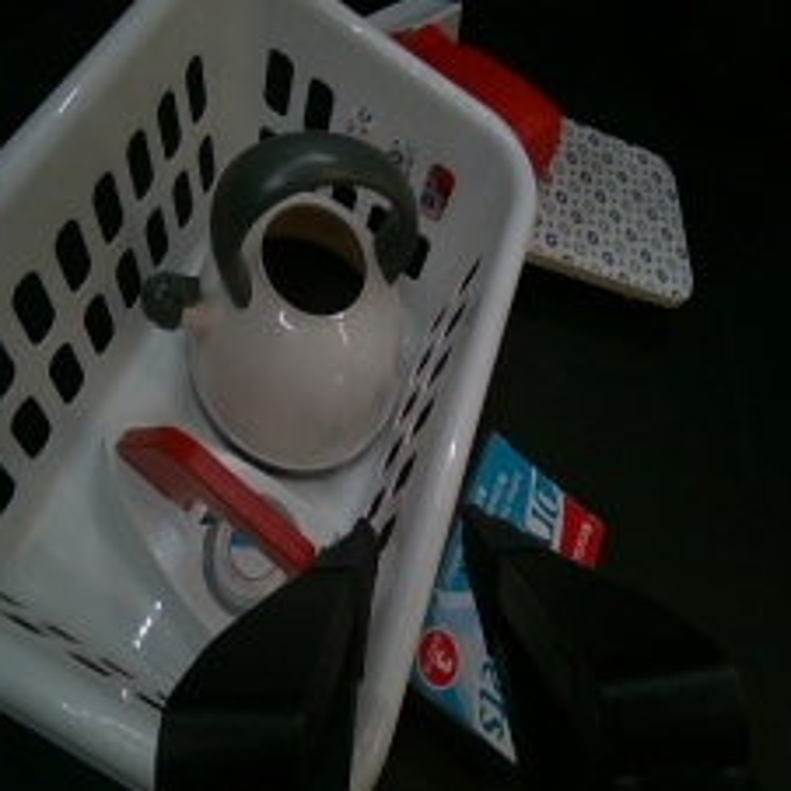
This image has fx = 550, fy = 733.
the white kettle, width
(in mm) Roughly is fine. Reply in plain English.
About 102 millimeters, judging by the image.
In this picture, how far from the camera is the grey handle (mm)? Roughly is fine. Reply in plain English.
218 millimeters, roughly.
